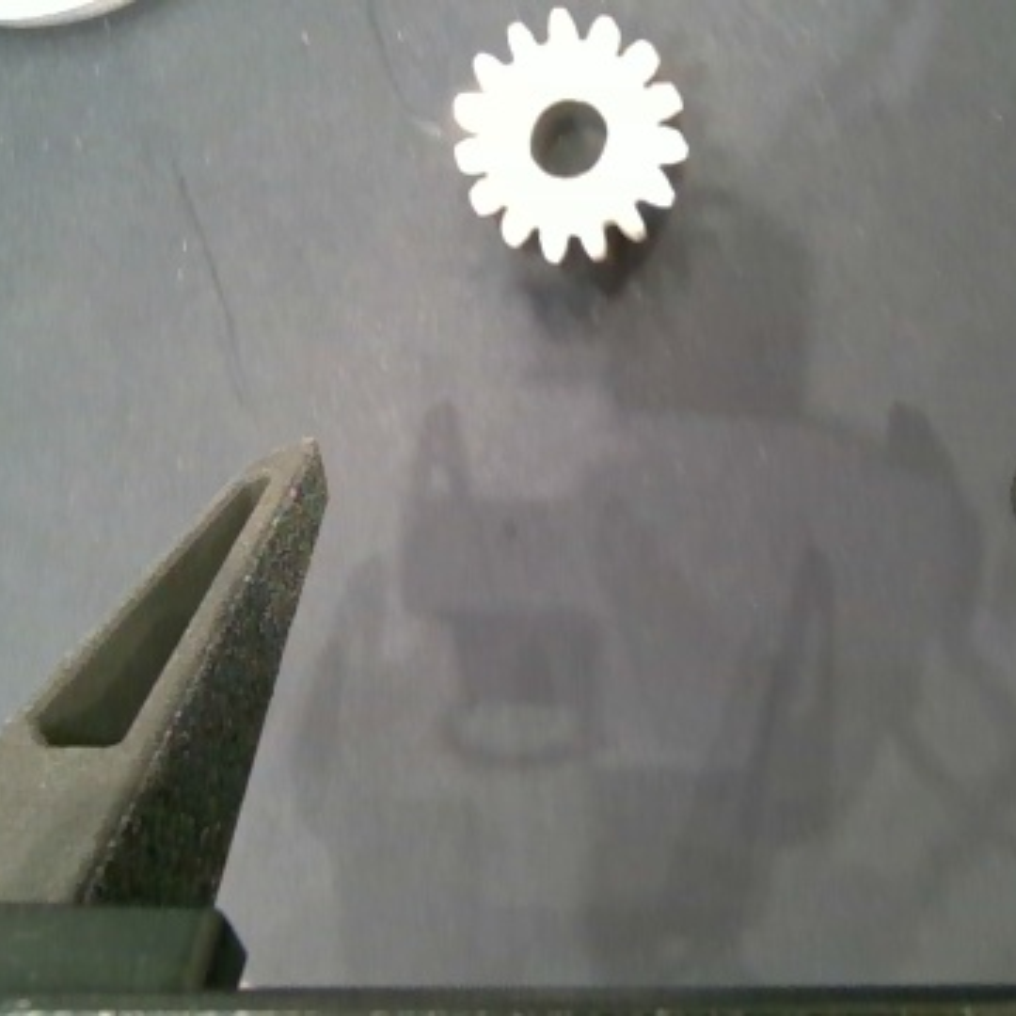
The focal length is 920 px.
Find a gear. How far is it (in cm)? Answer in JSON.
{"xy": [568, 83], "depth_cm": 16.5}
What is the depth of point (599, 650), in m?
0.218
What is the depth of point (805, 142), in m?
0.186
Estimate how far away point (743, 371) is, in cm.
19.8
